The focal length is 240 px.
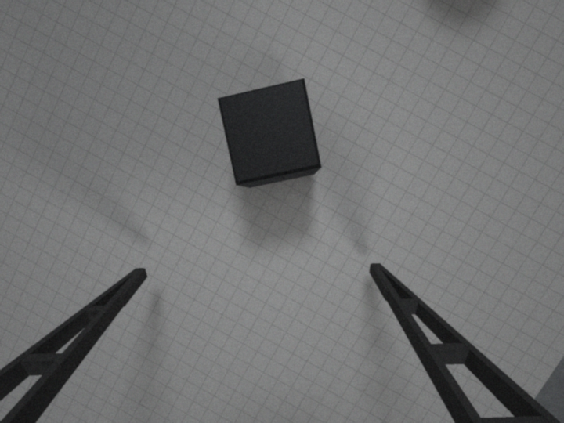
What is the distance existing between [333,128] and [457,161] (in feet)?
0.208

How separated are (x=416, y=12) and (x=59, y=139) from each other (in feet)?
0.628

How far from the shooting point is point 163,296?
132 mm

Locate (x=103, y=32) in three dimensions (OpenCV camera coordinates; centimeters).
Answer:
(-9.1, -9.1, 12.4)

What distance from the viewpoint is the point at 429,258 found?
0.124 m

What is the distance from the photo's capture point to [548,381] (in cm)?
101.9

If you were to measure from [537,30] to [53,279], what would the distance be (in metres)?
0.276

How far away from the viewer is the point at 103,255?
0.132 metres

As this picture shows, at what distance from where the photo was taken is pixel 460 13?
116mm

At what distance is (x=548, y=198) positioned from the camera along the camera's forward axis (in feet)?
0.393

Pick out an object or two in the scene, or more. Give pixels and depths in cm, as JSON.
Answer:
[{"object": "cube", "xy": [270, 134], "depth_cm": 9.1}]

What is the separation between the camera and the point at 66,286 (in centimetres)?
13.4

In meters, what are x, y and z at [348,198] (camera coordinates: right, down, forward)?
(0.034, -0.007, 0.124)

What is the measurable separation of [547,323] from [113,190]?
0.770 feet

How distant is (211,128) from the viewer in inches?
4.92
